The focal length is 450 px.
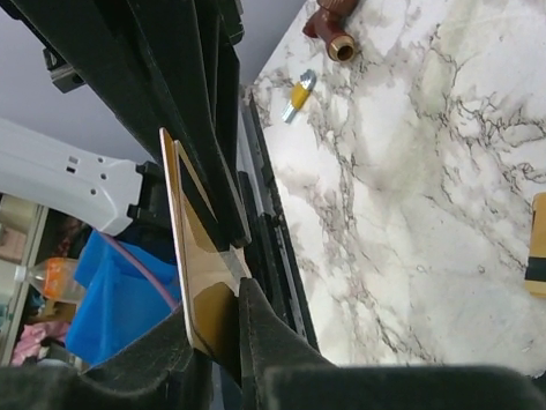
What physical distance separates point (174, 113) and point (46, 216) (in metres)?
2.655

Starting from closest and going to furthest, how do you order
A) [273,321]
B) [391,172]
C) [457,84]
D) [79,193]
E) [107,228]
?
[273,321] < [457,84] < [391,172] < [79,193] < [107,228]

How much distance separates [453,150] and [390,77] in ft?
0.360

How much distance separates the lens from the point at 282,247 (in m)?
0.462

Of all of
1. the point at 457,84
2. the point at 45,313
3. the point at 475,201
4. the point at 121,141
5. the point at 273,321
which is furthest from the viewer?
the point at 45,313

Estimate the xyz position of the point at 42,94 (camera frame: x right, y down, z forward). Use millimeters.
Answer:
(-343, -165, 659)

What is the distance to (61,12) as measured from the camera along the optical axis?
111 mm

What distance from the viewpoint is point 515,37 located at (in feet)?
0.991

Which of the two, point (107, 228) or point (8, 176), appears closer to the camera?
point (8, 176)

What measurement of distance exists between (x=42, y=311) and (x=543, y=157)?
7.537 feet

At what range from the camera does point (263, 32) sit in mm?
659

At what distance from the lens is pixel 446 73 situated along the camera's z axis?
344mm

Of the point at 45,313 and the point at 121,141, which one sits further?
the point at 45,313

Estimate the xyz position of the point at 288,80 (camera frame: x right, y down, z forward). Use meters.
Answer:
(0.018, -0.152, 0.563)

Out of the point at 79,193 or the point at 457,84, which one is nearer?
the point at 457,84

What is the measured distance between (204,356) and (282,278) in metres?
0.361

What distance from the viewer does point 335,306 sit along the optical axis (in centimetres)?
37.0

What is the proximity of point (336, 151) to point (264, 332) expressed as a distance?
13.90 inches

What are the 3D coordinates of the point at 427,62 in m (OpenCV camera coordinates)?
(0.120, -0.110, 0.364)

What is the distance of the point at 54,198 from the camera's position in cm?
39.7

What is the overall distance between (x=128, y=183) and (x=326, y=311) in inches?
8.67

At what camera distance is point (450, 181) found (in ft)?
1.019

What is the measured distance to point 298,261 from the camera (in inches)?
16.97
